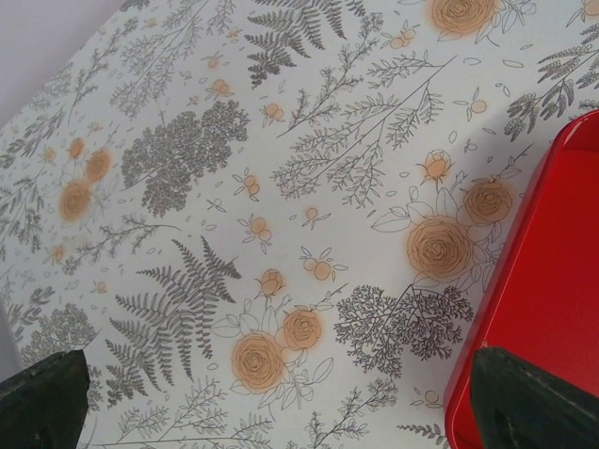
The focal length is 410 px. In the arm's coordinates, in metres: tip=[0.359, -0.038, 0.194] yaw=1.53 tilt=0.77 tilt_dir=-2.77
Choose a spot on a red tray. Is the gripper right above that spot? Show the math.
Red tray: at (574, 305)
Where the gripper would land: (383, 344)
Gap right in the picture: about 0.105 m
Gap up in the picture: about 0.020 m
Picture right, in the arm's axes = (cos(yaw), sin(yaw)) = (cos(1.53), sin(1.53)) = (0.041, 0.999)
Picture up, in the arm's axes = (-sin(yaw), cos(yaw)) = (-0.999, 0.041)
Move = gap right * picture right + gap up * picture up = 0.105 * (0.041, 0.999) + 0.020 * (-0.999, 0.041) = (-0.016, 0.106) m
New position = tip + move = (0.359, -0.038) + (-0.016, 0.106) = (0.343, 0.068) m
Distance to move = sqrt((-0.016)^2 + 0.106^2) = 0.107 m
Lined up (within 0.02 m)? 0.107 >= 0.02, so no
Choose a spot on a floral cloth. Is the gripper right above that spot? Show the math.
Floral cloth: at (246, 187)
Where the gripper would land: (383, 344)
Gap right in the picture: about -0.096 m
Gap up in the picture: about 0.118 m
Picture right, in the arm's axes = (cos(yaw), sin(yaw)) = (cos(1.53), sin(1.53)) = (0.041, 0.999)
Picture up, in the arm's axes = (-sin(yaw), cos(yaw)) = (-0.999, 0.041)
Move = gap right * picture right + gap up * picture up = -0.096 * (0.041, 0.999) + 0.118 * (-0.999, 0.041) = (-0.122, -0.091) m
New position = tip + move = (0.359, -0.038) + (-0.122, -0.091) = (0.237, -0.129) m
Distance to move = sqrt((-0.122)^2 + (-0.091)^2) = 0.152 m
Lined up (within 0.02 m)? 0.152 >= 0.02, so no
